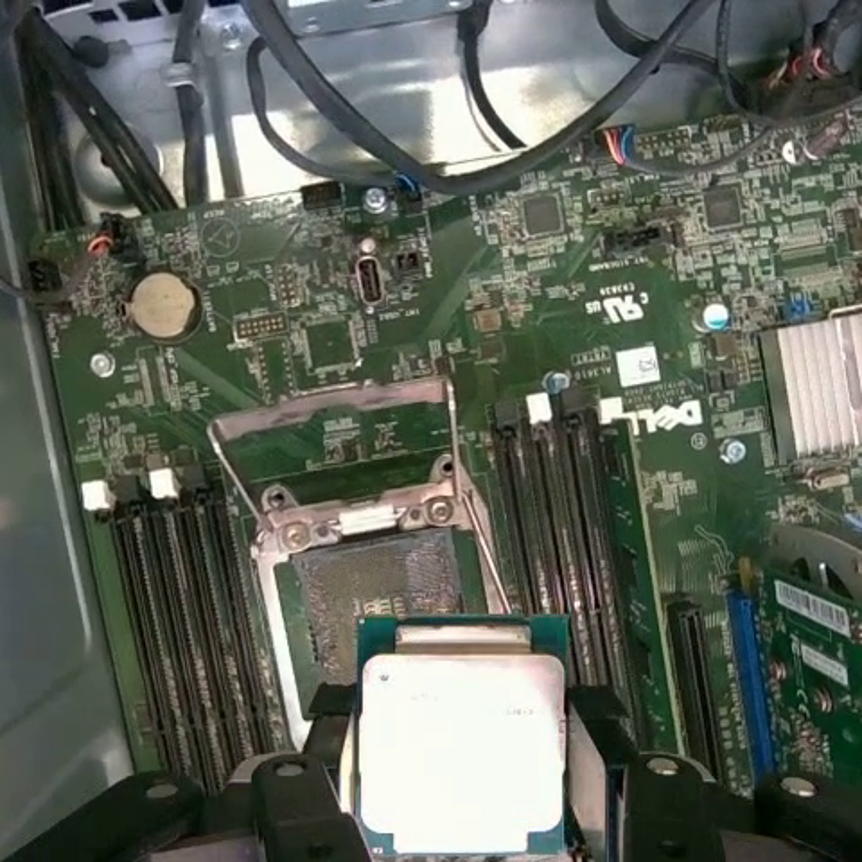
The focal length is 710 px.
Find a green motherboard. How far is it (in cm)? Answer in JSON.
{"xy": [597, 309], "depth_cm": 23.1}
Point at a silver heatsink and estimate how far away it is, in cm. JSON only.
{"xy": [844, 376], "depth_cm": 22.4}
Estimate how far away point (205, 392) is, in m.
0.229
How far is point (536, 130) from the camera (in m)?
0.241
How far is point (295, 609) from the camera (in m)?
0.232
